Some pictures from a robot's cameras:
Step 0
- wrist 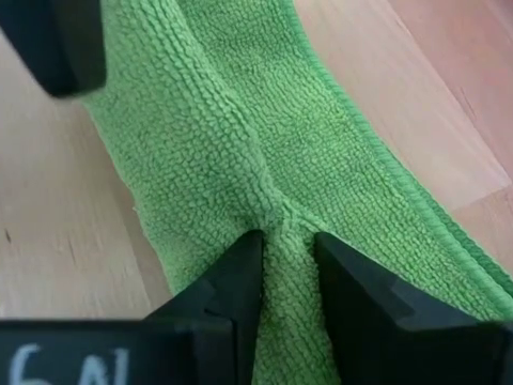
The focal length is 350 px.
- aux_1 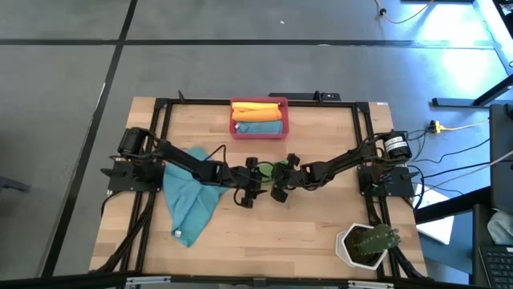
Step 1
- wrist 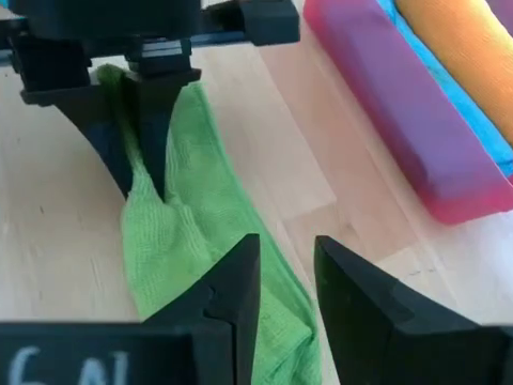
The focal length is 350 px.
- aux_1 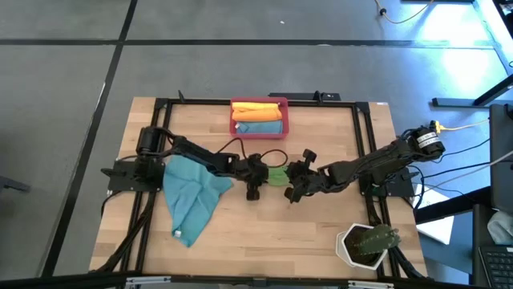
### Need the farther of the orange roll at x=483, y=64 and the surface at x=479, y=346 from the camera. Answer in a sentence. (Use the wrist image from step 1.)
It would be the orange roll at x=483, y=64.

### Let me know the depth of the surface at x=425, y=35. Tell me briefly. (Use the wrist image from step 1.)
About 0.301m.

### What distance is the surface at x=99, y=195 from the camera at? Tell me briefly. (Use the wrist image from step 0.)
Somewhere near 0.100m.

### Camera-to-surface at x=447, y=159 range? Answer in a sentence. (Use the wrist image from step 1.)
That's 0.244m.

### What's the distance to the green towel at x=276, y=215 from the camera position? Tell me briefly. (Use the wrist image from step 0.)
Roughly 0.102m from the viewpoint.

